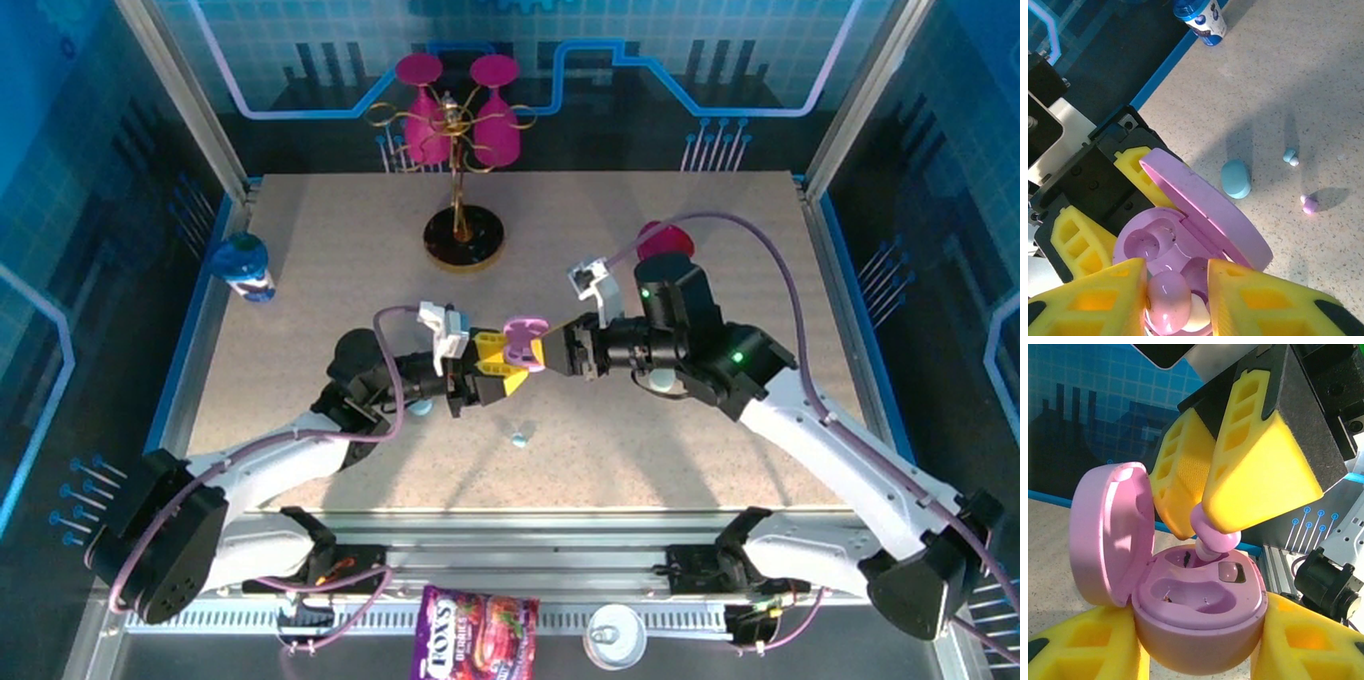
Measured along the approach axis, the fingertips are short of the loose pinkish bud at x=1310, y=204 by 0.215 metres.
The lateral shift required before the jaws line up with the loose pinkish bud at x=1310, y=204 is 0.165 metres to the right.
